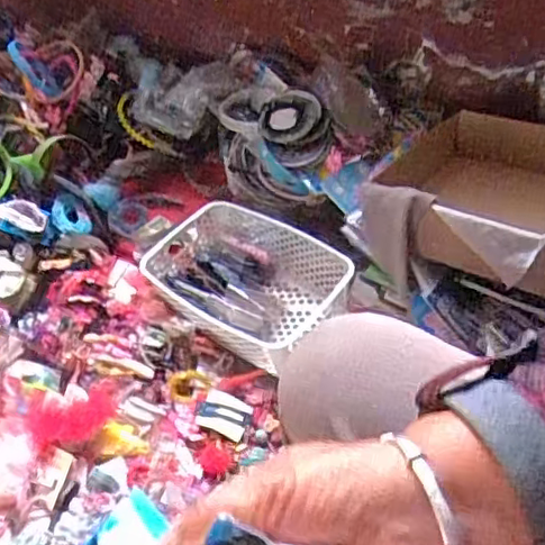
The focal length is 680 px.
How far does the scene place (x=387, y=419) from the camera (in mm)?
440

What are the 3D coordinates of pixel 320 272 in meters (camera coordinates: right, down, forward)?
(0.076, -0.001, 1.064)

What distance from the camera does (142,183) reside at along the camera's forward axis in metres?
1.266

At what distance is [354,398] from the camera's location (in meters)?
0.451

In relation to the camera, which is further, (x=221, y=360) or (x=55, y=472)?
(x=221, y=360)

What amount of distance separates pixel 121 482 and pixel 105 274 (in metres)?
0.390

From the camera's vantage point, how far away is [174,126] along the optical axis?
4.281 feet

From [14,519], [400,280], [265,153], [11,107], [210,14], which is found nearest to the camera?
[14,519]

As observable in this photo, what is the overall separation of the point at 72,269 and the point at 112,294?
82 millimetres

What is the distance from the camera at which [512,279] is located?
83.0cm

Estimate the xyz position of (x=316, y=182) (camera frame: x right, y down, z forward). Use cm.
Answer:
(7.1, -14.7, 108.7)

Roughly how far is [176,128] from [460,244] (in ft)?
2.172

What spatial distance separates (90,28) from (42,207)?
744 millimetres

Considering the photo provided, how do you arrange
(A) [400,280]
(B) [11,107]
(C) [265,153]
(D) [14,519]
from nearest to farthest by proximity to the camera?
(D) [14,519] < (A) [400,280] < (C) [265,153] < (B) [11,107]

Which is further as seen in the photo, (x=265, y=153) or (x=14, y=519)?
(x=265, y=153)

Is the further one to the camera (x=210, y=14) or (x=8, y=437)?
(x=210, y=14)

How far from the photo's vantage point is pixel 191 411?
0.945 meters

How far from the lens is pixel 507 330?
0.875 meters

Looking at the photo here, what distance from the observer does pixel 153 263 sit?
3.719 feet

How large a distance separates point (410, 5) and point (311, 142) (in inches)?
14.87

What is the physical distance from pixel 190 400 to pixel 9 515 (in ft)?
0.856

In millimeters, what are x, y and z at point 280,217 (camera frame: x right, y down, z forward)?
(13, -92, 1114)

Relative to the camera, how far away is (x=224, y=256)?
111.4cm
